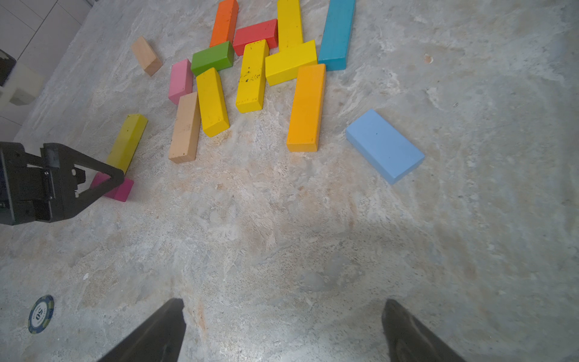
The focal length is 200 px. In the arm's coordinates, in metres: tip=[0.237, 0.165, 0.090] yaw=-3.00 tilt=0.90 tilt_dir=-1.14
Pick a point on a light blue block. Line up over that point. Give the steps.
Light blue block: pixel (384, 146)
Where the gripper would land: (314, 296)
Error right in the image ≈ 0.068 m
Error up in the image ≈ 0.108 m
Image right, in the arm's axes = (cos(yaw), sin(yaw)) = (cos(-3.00), sin(-3.00)) = (-0.990, -0.141)
Image up, in the arm's axes = (-sin(yaw), cos(yaw)) = (0.141, -0.990)
Move = error right × image right + error up × image up = 0.068 × (-0.990, -0.141) + 0.108 × (0.141, -0.990) = (-0.052, -0.117) m
Goal = tip + move = (0.237, 0.165) + (-0.052, -0.117) = (0.185, 0.048) m
Length of the move = √((-0.052)² + (-0.117)²) = 0.128 m
Lined up before the move (within 0.02 m)? 0.128 ≥ 0.02, so no
